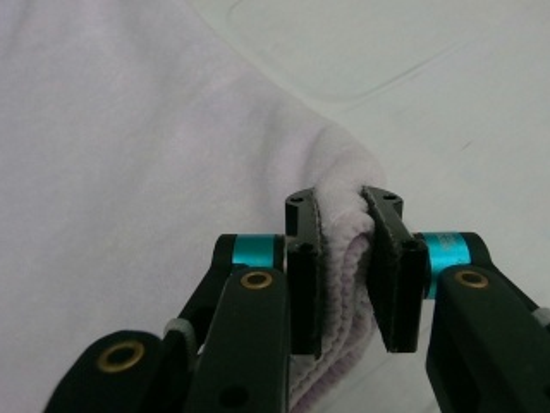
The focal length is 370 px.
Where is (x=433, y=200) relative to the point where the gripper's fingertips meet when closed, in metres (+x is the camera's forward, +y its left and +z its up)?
(0.047, -0.053, 0.011)

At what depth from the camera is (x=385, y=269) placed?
3.27 inches

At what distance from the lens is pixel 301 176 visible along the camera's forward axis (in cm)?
16.1

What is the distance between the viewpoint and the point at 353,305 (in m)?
0.095

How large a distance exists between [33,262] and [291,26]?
19.8 centimetres

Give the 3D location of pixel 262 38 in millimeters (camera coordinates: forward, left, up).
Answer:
(240, 8, 108)

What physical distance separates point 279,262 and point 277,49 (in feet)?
0.607

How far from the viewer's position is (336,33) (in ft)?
0.764

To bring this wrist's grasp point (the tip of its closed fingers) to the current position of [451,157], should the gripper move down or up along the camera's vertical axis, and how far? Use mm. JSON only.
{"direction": "up", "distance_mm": 32}

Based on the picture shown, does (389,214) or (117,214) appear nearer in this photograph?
(389,214)

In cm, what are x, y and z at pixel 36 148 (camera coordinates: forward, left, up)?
(21.7, 13.2, 3.2)

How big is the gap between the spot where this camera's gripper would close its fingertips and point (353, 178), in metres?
0.033

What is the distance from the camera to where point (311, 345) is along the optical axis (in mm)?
84

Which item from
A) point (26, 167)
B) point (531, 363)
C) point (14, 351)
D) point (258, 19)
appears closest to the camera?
point (531, 363)

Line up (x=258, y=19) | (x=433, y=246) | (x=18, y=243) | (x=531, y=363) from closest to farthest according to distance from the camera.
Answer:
(x=531, y=363) → (x=433, y=246) → (x=18, y=243) → (x=258, y=19)

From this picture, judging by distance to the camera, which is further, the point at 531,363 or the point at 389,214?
the point at 389,214

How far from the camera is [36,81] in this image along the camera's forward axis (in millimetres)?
257

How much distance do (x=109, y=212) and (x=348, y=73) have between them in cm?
14.8

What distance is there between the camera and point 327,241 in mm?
93

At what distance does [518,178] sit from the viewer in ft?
0.516

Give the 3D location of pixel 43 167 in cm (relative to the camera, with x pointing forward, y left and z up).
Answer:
(20.7, 12.3, 2.1)

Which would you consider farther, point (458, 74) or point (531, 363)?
point (458, 74)

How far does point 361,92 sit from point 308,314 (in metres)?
0.154

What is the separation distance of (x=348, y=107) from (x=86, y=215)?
14.1 cm

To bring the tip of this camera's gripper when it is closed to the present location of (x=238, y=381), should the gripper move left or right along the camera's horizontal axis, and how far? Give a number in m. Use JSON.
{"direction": "left", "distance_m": 0.022}

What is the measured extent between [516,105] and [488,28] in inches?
2.73

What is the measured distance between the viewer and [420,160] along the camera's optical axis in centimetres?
17.1
